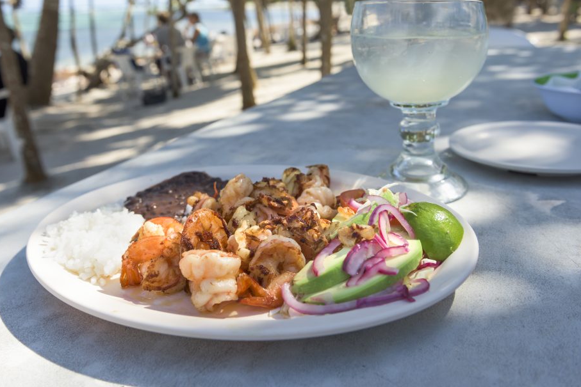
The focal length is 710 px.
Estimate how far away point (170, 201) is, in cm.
61.7
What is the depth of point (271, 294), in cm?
45.4
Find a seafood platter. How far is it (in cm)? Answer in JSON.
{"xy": [253, 252], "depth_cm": 48.9}
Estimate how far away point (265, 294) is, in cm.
45.5
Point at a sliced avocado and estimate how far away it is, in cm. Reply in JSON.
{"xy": [372, 283], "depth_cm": 43.0}
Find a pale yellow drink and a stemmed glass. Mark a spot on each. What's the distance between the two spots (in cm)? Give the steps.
Pale yellow drink: pixel (419, 64), depth ≈ 59.7 cm
Stemmed glass: pixel (419, 73), depth ≈ 60.1 cm
Gap in the image plane ≈ 0.7 cm
Depth gap = 60.1 - 59.7 = 0.4 cm
Distance = √(gap in the image plane² + depth gap²) = √(0.7² + 0.4²) = 0.8 cm
